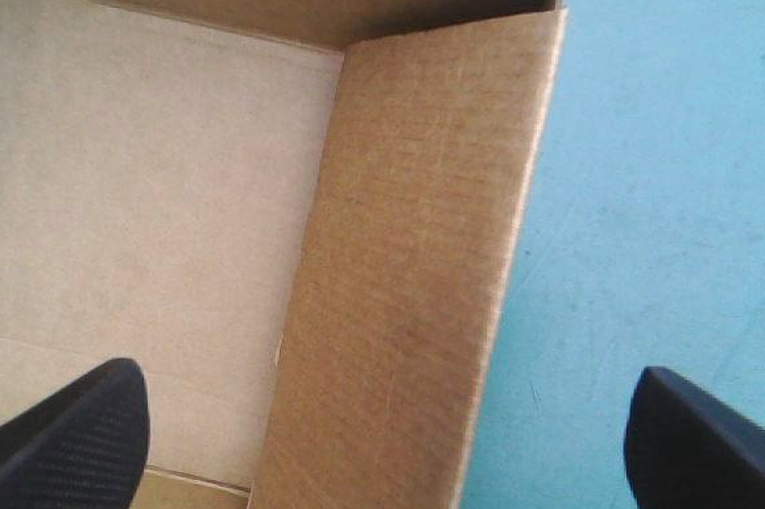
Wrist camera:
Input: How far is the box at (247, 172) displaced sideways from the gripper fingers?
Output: left: 56 mm
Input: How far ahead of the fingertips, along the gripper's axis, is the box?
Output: 151 mm
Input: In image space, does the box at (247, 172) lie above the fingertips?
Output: yes
